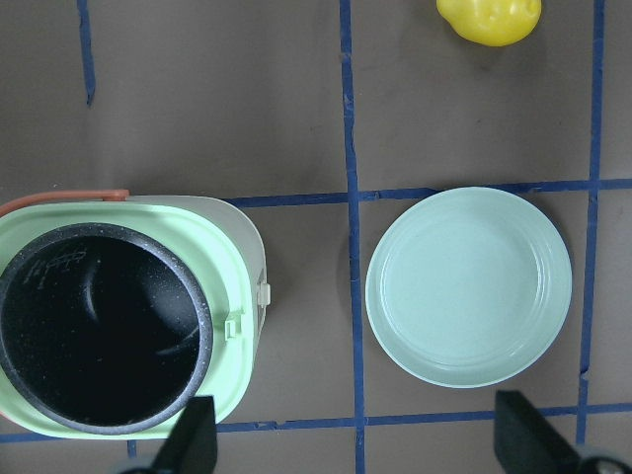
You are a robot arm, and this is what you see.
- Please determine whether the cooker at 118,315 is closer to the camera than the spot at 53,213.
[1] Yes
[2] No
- 2
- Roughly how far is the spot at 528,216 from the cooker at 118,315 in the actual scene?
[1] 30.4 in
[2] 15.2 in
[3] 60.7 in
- 2
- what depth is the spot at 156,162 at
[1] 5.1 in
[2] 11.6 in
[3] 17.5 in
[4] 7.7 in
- 3
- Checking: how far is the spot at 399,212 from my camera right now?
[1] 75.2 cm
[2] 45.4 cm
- 2
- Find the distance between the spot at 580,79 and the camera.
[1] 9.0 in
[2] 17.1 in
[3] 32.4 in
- 2
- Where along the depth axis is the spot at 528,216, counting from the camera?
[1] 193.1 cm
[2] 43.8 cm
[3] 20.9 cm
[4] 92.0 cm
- 2
